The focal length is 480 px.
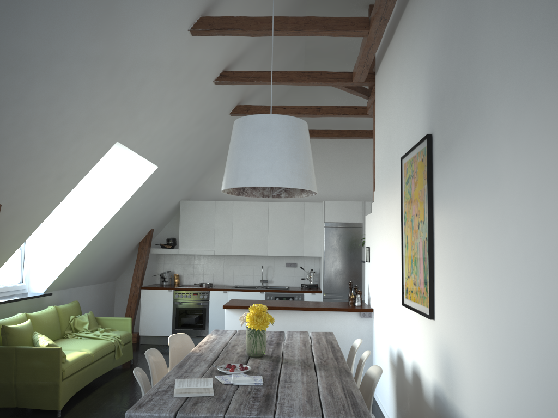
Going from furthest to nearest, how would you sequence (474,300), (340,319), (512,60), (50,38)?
(340,319), (50,38), (474,300), (512,60)

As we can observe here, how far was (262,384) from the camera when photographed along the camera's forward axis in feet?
8.88

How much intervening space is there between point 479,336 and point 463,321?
22 cm

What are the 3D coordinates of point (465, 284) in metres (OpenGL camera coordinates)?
(0.95, -0.39, -2.47)

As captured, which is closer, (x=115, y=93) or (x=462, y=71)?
(x=462, y=71)

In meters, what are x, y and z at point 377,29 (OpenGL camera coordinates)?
(0.86, 1.58, -4.24)

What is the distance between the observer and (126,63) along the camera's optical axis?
12.9 ft

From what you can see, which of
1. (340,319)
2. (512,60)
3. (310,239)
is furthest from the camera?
(310,239)

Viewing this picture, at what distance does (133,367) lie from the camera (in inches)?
246

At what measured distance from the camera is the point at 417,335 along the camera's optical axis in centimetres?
343

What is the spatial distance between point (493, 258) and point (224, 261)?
672 cm

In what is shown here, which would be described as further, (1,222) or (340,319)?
(340,319)

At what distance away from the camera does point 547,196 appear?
1.68m

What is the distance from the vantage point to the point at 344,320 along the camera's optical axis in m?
5.40

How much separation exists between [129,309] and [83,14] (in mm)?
5709

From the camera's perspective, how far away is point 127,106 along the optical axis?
4.45m

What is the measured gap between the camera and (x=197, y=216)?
26.8ft

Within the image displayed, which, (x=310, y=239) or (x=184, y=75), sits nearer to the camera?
(x=184, y=75)

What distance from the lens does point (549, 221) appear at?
166 centimetres

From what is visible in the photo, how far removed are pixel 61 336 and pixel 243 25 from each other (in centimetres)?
421

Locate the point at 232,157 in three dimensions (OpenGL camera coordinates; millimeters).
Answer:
(-321, 355, -3333)

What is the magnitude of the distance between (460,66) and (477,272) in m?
1.11

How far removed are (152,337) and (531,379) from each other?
6847mm
